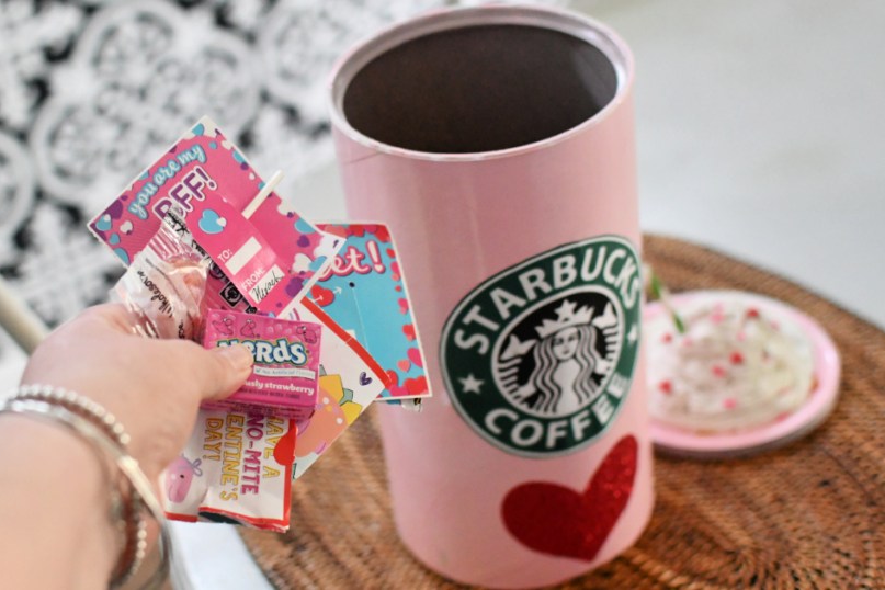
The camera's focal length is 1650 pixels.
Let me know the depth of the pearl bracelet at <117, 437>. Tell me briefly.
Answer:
538 mm, roughly.
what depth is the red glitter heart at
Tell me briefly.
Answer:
735 mm from the camera.
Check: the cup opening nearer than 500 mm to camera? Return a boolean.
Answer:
false
